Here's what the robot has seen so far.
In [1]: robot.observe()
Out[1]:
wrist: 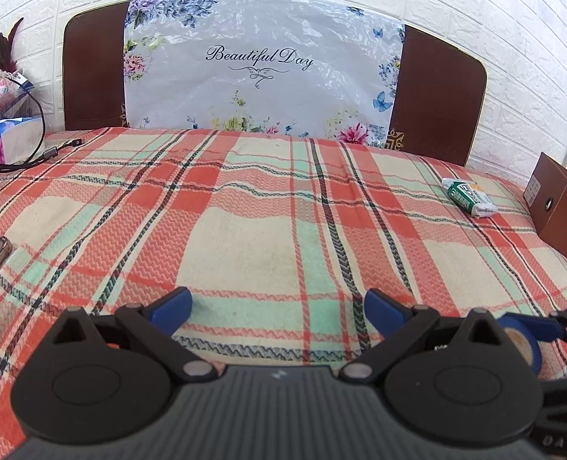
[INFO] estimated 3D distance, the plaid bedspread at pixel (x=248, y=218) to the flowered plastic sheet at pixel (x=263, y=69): 292 millimetres.
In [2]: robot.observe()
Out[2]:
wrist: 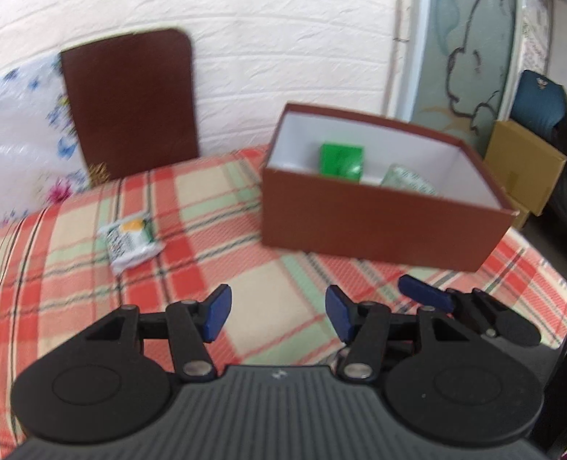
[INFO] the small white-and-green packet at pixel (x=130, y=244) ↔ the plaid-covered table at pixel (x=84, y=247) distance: 82 millimetres.
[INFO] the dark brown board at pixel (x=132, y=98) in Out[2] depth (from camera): 329 millimetres.
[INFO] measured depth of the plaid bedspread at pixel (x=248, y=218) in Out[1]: 211 millimetres.
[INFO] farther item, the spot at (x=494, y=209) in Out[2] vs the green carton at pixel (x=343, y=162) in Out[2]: The green carton at pixel (x=343, y=162) in Out[2].
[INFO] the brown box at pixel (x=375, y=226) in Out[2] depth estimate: 248 millimetres.
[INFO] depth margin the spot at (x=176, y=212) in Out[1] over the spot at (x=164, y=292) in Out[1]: 64 millimetres.
